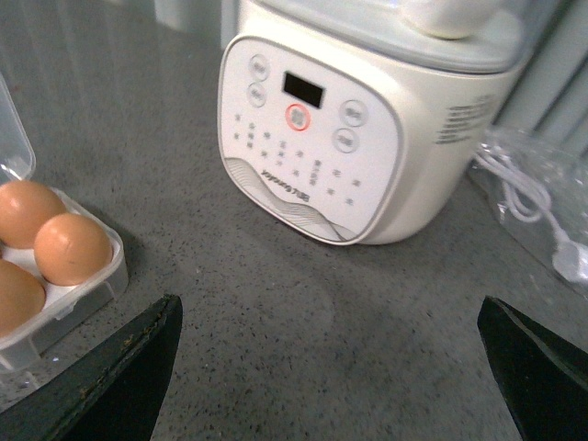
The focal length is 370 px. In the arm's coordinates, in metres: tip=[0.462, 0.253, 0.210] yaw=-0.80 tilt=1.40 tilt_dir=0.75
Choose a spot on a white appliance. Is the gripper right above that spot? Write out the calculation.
White appliance: at (356, 114)
Going straight down, the gripper lands: below the picture
Gap right in the picture ≈ 0.028 m
Gap up in the picture ≈ 0.143 m
Picture right, in the arm's axes = (cos(yaw), sin(yaw)) = (cos(-0.80), sin(-0.80)) = (0.697, -0.717)
Picture up, in the arm's axes = (-sin(yaw), cos(yaw)) = (0.717, 0.697)
Move = gap right × picture right + gap up × picture up = 0.028 × (0.697, -0.717) + 0.143 × (0.717, 0.697) = (0.122, 0.080) m
New position = tip + move = (0.462, 0.253) + (0.122, 0.080) = (0.584, 0.333) m
Length of the move = √(0.122² + 0.080²) = 0.146 m
Lined up (within 0.02 m)? 0.146 ≥ 0.02, so no
